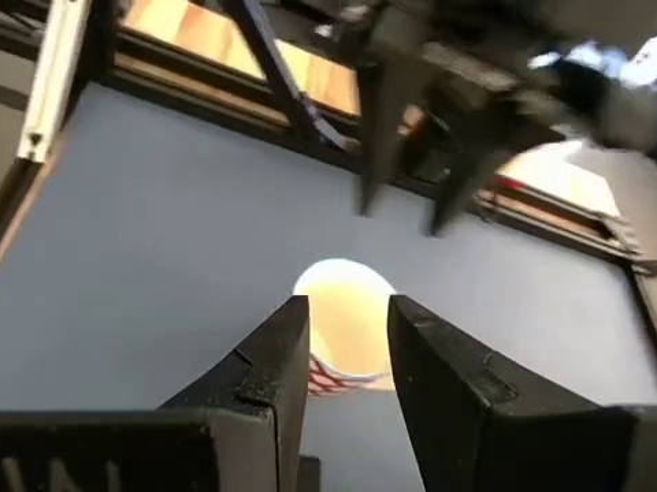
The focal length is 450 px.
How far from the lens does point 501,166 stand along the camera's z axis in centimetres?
23.2

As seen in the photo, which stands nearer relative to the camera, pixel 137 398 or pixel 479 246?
pixel 137 398

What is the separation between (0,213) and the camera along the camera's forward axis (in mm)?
307

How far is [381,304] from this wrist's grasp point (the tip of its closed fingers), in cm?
18.2

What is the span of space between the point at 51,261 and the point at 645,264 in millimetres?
707

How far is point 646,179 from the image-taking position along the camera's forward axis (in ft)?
9.251

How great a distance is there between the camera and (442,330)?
3.40 inches

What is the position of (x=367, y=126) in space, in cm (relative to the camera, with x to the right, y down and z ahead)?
(1.8, -5.7, 21.3)

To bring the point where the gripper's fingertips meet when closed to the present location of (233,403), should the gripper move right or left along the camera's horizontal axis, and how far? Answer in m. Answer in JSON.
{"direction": "left", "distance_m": 0.020}

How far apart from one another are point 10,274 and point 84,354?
0.245 feet

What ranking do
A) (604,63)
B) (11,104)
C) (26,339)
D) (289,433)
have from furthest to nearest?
(11,104) > (26,339) > (604,63) > (289,433)

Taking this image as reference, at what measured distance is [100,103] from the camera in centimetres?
38.1

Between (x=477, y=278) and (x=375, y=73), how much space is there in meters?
0.343

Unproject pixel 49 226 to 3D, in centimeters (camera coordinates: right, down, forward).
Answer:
(-20.4, -1.5, 31.9)

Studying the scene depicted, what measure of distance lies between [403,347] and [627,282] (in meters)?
0.659

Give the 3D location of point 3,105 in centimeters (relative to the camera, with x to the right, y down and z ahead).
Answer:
(-82.3, -35.5, 109.2)

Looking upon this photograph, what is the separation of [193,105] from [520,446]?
0.416 meters

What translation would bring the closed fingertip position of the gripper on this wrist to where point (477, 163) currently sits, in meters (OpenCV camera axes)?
(0.068, -0.060, 0.119)

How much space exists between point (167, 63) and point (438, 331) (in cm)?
41.4

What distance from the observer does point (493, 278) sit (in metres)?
0.503

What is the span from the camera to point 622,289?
606 millimetres

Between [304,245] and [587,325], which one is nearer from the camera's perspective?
[304,245]

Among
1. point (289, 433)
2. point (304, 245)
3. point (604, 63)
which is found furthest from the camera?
point (304, 245)

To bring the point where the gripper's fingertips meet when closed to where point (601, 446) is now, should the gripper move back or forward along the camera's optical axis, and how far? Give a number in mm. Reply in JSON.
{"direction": "back", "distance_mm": 68}

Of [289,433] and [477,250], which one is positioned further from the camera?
[477,250]

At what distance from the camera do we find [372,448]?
0.357 metres

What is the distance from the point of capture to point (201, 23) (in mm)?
474
